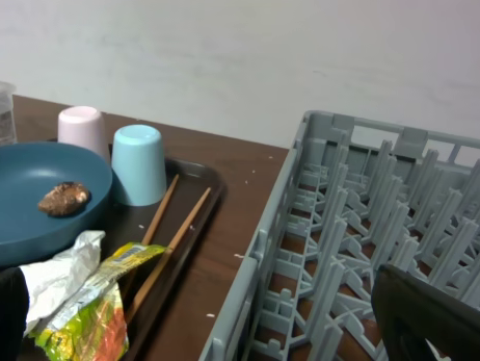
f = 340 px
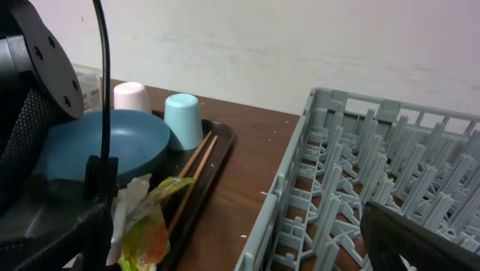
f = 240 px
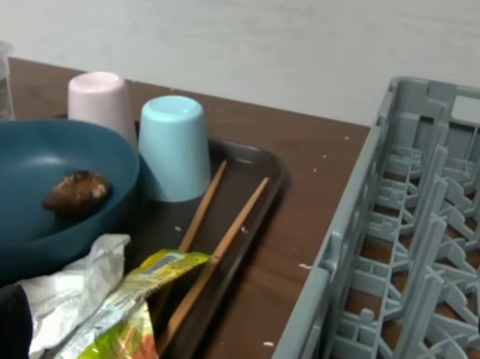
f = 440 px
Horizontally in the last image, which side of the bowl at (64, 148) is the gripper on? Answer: right
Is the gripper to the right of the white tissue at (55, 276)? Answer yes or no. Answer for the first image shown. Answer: yes
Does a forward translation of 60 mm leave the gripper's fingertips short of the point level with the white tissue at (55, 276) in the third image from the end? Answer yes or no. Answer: yes
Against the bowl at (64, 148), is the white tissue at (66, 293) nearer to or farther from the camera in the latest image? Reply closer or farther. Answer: closer
